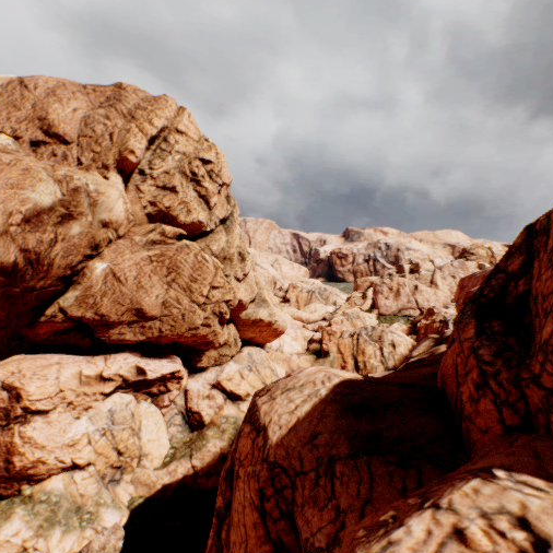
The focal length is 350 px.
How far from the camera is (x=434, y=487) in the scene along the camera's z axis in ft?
21.9

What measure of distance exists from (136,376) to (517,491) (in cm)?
2903

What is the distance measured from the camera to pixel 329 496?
10432mm

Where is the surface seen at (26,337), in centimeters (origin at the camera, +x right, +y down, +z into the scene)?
(-1879, 476, 2795)

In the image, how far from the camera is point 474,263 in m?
62.4

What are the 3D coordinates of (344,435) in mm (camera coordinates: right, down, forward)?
(2526, 5849, 12212)

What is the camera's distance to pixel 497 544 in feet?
13.9

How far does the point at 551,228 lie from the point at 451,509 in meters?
7.86

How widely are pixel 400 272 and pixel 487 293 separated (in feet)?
169

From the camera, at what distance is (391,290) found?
56613 millimetres

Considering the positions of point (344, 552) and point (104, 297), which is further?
point (104, 297)

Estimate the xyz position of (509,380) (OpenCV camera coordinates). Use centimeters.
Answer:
(590, 264, 817)

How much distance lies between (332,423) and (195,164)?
93.9 ft

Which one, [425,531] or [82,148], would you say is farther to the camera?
[82,148]

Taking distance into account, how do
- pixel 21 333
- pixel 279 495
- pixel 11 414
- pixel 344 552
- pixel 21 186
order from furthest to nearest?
pixel 21 333
pixel 11 414
pixel 21 186
pixel 279 495
pixel 344 552

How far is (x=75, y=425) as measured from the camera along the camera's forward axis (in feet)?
84.2

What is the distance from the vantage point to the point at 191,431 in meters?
33.8

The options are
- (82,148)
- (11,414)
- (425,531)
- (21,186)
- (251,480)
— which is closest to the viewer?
(425,531)

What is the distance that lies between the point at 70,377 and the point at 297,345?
28.5 m

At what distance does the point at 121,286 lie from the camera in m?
27.7

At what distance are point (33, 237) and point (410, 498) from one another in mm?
23714

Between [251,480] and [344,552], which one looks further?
[251,480]

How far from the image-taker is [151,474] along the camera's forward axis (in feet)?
91.8
